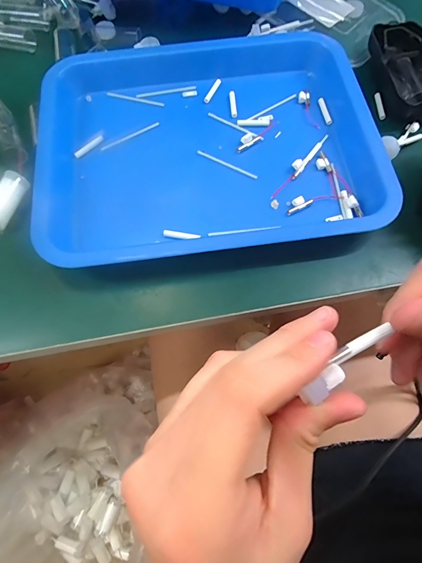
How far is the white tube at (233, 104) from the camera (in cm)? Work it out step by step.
Opposite edges: (231, 90), (234, 118)
True span ≈ 2.7 cm
Span in pixels = √((234 - 231)² + (118 - 90)²) = 28 px
Focal length ≈ 330 px
Depth = focal length × true span / span in pixels = 330 × 2.7 / 28 = 31.8 cm
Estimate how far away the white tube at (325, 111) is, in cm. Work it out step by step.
Opposite edges: (319, 98), (330, 125)
True span ≈ 2.8 cm
Span in pixels = √((330 - 319)² + (125 - 98)²) = 29 px
Depth = focal length × true span / span in pixels = 330 × 2.8 / 29 = 31.9 cm
